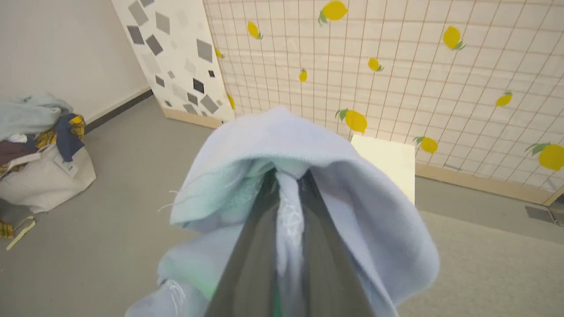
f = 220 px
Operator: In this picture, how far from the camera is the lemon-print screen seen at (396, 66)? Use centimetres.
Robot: ~63.2 cm
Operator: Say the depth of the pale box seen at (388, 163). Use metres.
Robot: ~0.712 m
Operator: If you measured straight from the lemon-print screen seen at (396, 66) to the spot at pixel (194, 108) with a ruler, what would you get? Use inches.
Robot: ~38.0 in
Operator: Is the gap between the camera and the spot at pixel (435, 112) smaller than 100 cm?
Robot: yes
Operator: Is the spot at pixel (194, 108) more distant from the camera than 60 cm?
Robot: yes
